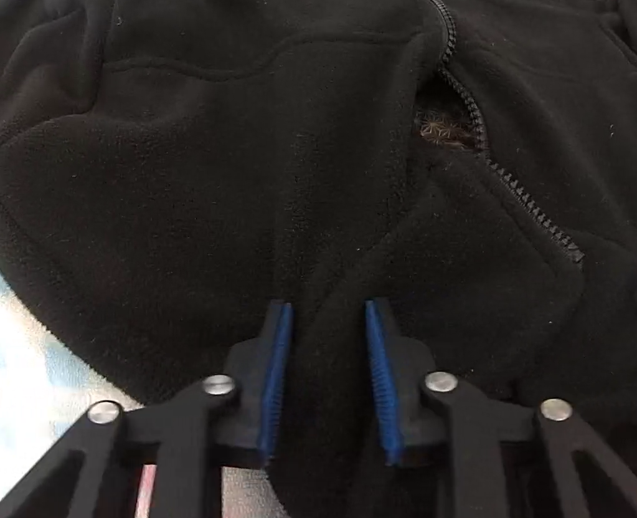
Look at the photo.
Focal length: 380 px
Operator: depth of the fleece at column 273, row 98
A) 85 mm
B) 225 mm
C) 139 mm
D) 366 mm
Robot: C)
Operator: Estimate the camera's range to the spot at pixel column 357, row 442.
A) 106 mm
B) 190 mm
C) 33 mm
D) 59 mm
Robot: A)
Operator: How far would I have to move to get from the fleece at column 273, row 98 to the spot at pixel column 252, row 88 in a straight line (millimeters)?
Robot: 11 mm
Operator: distance from camera to the spot at pixel column 252, row 88?
A) 71 mm
B) 36 mm
C) 281 mm
D) 141 mm
Robot: D)
Operator: the depth at the spot at pixel column 480, row 74?
A) 143 mm
B) 80 mm
Robot: A)
Operator: What distance is there between the spot at pixel column 480, row 74 and the spot at pixel column 299, row 129?
A) 182 mm
B) 87 mm
Robot: B)
